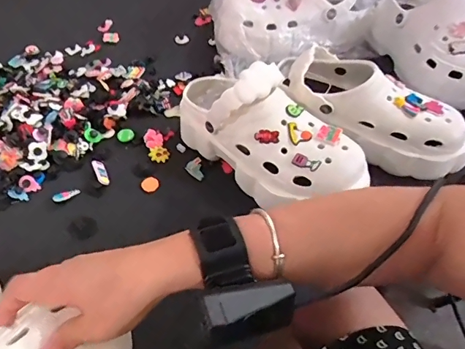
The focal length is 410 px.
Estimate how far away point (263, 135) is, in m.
0.450
